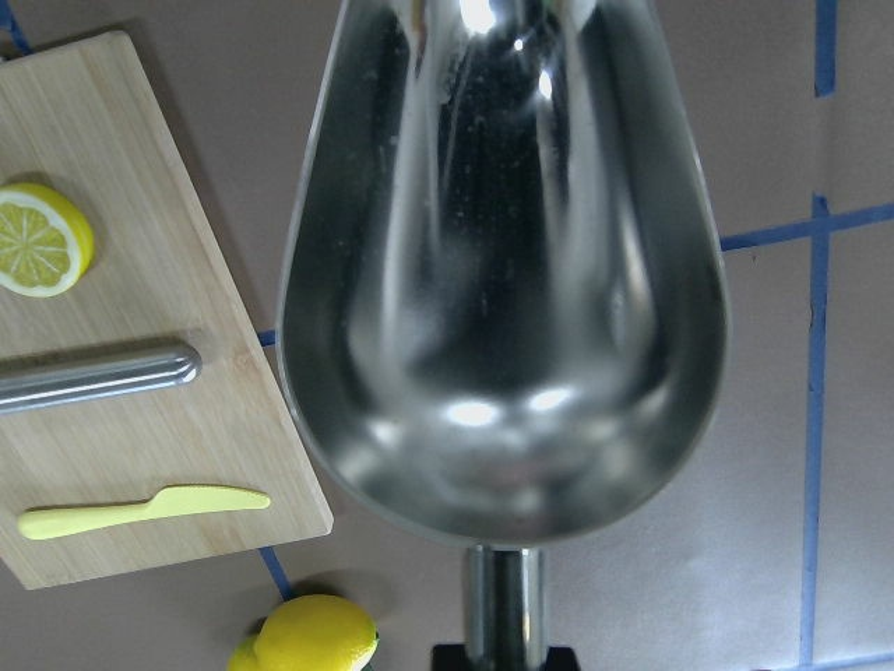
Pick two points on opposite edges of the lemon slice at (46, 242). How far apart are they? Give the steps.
Real size ≈ 5.8 cm
Edges: (46, 188), (46, 295)
Size in pixels = 295 − 188 = 107 px
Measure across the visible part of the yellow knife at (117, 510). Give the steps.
Real size ≈ 16.6 cm
Edges: (18, 525), (256, 491)
Size in pixels = √((256 − 18)² + (525 − 491)²) = 240 px
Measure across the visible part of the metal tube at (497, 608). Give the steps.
Real size ≈ 1.5 cm
Edges: (467, 608), (544, 608)
Size in pixels = 544 − 467 = 77 px
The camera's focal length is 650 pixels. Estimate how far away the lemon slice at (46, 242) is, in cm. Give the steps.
Depth = focal length × real size ÷ size in pixels = 650 × 5.8 ÷ 107 = 35.2 cm
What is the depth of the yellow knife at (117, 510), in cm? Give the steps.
Depth = focal length × real size ÷ size in pixels = 650 × 16.6 ÷ 240 = 45.0 cm
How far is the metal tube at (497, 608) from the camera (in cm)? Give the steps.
Depth = focal length × real size ÷ size in pixels = 650 × 1.5 ÷ 77 = 12.7 cm
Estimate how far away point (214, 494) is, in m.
0.433
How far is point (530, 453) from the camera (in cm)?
15.3
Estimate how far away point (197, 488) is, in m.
0.431
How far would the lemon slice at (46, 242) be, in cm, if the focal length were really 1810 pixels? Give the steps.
Depth = focal length × real size ÷ size in pixels = 1810 × 5.8 ÷ 107 = 98.1 cm
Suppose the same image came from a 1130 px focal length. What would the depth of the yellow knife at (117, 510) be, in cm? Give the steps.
Depth = focal length × real size ÷ size in pixels = 1130 × 16.6 ÷ 240 = 78.2 cm
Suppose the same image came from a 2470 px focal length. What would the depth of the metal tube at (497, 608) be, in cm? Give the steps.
Depth = focal length × real size ÷ size in pixels = 2470 × 1.5 ÷ 77 = 48.1 cm
